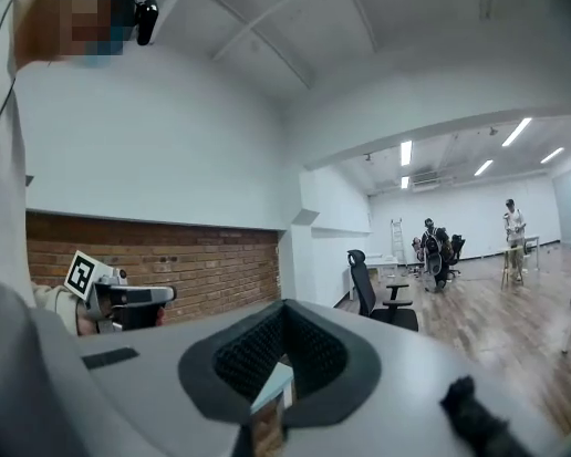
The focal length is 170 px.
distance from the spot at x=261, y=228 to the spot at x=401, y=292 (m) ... 3.7
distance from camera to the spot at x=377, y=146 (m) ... 1.5
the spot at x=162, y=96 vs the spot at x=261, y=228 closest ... spot at x=162, y=96
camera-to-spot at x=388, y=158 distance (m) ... 4.0
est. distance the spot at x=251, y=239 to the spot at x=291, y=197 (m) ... 0.6
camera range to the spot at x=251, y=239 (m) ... 1.6
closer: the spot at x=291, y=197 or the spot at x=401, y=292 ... spot at x=291, y=197
